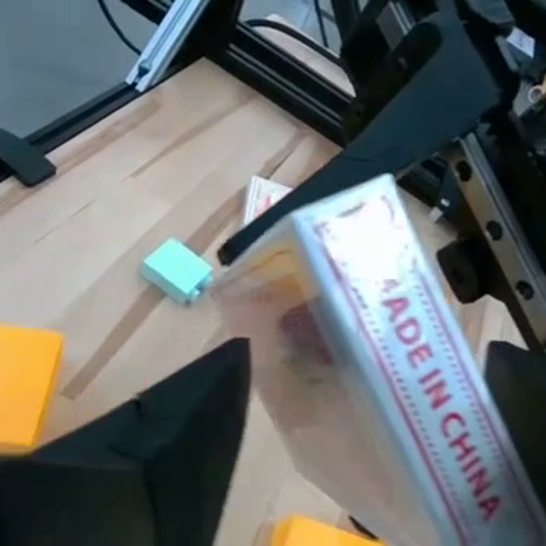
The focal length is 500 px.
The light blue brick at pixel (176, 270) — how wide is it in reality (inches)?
Around 1.8 inches

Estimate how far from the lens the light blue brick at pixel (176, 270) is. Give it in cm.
Around 35.1 centimetres

